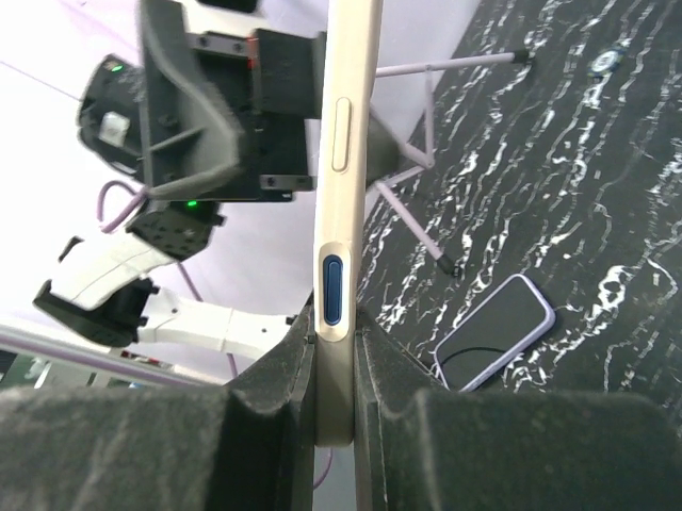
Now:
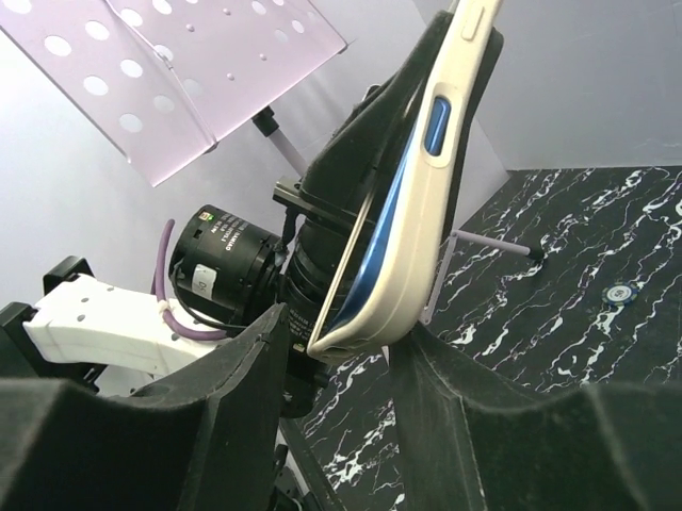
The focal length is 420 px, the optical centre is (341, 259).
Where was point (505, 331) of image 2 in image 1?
[503, 145]
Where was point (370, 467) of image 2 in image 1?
[411, 305]
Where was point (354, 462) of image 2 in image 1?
[398, 306]
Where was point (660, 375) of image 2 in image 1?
[647, 127]
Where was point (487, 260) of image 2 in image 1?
[478, 83]
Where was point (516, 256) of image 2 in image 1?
[503, 66]
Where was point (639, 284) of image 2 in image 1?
[624, 42]
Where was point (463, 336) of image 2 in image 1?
[467, 166]
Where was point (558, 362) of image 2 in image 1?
[553, 153]
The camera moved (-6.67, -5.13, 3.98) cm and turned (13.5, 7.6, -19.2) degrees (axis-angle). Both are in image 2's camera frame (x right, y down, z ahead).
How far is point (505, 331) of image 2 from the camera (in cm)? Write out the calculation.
Same point in image 1: (503, 145)
Lens distortion: small
Corrected for the turn = (503, 145) rotated by (-13.5, -7.6, 19.2) degrees = (450, 294)
Shift in x = 450 - 505 = -55 px
Pixels from centre = 450 - 341 = 109 px
Depth = (focal length * move right - pixels from centre * move ahead) / shift = (420 * (-6.67) - 109 * 3.98) / (-55) = (-2801.4 - 433.82) / (-55) = -3235.22 / (-55) = 58.8 cm
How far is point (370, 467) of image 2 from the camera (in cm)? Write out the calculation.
Same point in image 1: (411, 305)
Lens distortion: small
Corrected for the turn = (411, 305) rotated by (-13.5, -7.6, 19.2) degrees = (321, 420)
Shift in x = 321 - 370 = -49 px
Pixels from centre = 321 - 341 = -20 px
Depth = (focal length * move right - pixels from centre * move ahead) / shift = (420 * (-6.67) - (-20) * 3.98) / (-49) = (-2801.4 - (-79.6)) / (-49) = -2721.8 / (-49) = 55.5 cm
